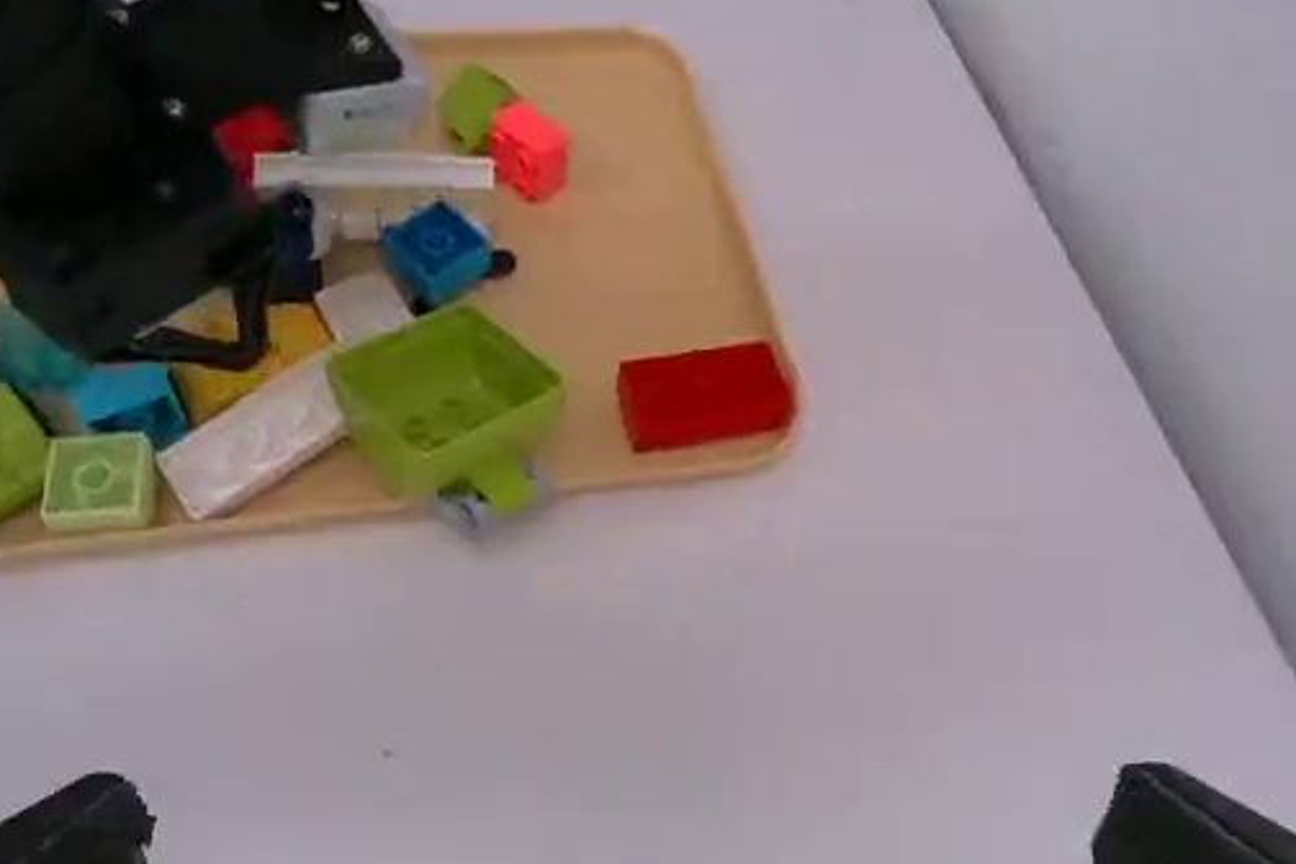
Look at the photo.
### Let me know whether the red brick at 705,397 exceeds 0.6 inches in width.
yes

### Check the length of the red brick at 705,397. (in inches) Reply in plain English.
Estimated 2.7 inches.

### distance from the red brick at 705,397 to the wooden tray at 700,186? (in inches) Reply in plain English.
Roughly 5.5 inches.

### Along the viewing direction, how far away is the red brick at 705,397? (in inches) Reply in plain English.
15.7 inches or so.

